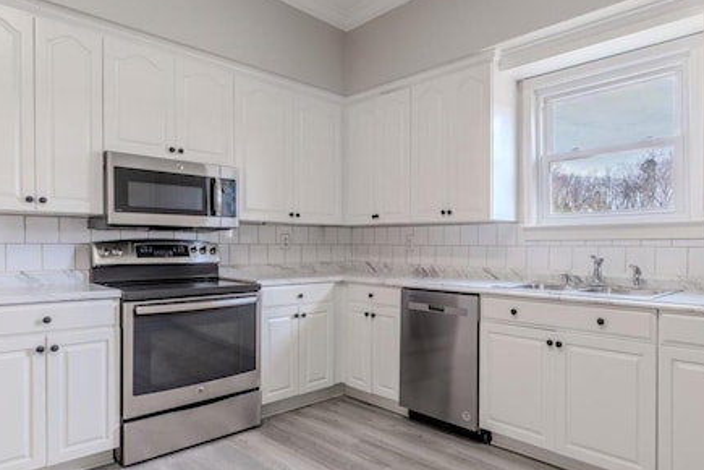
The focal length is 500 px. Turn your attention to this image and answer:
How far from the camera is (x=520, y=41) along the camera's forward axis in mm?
3013

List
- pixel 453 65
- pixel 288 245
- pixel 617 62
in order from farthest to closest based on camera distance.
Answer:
pixel 288 245 → pixel 453 65 → pixel 617 62

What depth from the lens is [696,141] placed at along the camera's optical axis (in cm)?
256

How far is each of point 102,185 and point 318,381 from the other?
1.85 metres

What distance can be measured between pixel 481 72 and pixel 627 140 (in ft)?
3.28

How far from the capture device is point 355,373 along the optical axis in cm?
361

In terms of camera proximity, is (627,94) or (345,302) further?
(345,302)

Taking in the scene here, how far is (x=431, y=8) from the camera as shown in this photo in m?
3.56

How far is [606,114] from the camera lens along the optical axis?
9.86ft

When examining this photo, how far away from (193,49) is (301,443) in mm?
2539

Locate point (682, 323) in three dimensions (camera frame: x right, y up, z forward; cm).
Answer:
(140, -37, 195)

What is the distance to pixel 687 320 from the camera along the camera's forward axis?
1.94 m

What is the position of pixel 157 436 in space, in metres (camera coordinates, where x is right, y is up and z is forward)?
(-1.03, -1.09, 2.72)

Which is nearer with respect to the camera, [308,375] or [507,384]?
[507,384]

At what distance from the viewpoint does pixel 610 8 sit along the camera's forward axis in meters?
2.55

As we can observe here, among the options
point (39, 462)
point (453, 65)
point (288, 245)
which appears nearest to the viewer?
point (39, 462)

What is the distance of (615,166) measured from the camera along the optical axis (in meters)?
2.94

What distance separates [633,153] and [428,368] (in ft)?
5.92

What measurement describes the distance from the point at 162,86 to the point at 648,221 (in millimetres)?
2978

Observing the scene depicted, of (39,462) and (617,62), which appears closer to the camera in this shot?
(39,462)

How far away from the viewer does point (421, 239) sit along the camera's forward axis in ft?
12.9

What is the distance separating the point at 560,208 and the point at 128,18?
2.85 m

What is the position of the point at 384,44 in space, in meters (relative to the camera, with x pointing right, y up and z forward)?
(0.27, 1.44, 3.93)
